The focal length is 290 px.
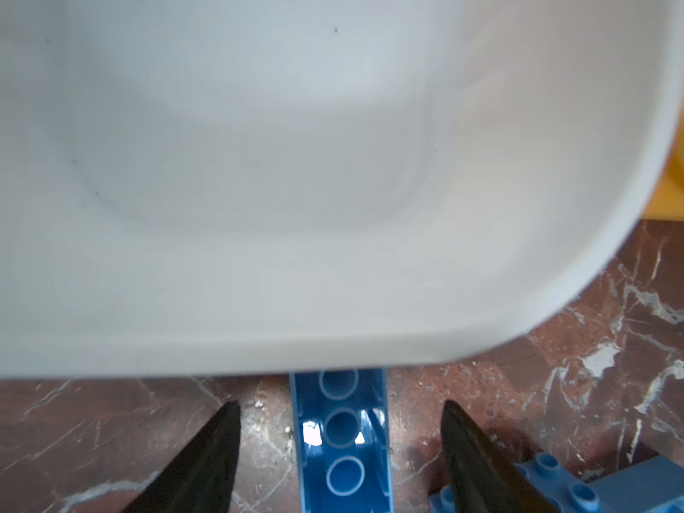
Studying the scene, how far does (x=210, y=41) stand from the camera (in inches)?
3.83

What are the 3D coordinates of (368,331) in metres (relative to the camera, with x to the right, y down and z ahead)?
(0.004, 0.012, 0.048)

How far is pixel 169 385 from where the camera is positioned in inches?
4.19

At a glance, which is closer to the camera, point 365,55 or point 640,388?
point 365,55

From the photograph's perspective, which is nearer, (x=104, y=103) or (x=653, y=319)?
(x=104, y=103)

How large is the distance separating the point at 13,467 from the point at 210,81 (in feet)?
0.47

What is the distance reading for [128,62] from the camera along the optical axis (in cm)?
9.4

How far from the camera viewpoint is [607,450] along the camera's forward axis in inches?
5.82

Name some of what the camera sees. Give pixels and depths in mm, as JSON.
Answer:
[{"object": "empty white tub", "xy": [331, 351], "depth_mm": 47}, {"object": "blue lego", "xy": [342, 445], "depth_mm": 98}]

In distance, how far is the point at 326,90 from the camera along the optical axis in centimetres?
10.5

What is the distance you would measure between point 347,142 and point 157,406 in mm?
115

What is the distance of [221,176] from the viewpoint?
0.329 feet

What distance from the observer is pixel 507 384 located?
0.13 m

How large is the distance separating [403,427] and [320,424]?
0.05 meters

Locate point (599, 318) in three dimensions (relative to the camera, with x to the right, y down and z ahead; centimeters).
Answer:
(12.5, 2.8, 14.0)

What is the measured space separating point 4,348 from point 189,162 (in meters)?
0.07

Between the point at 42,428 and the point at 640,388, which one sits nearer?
the point at 42,428

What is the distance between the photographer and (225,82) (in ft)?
0.33
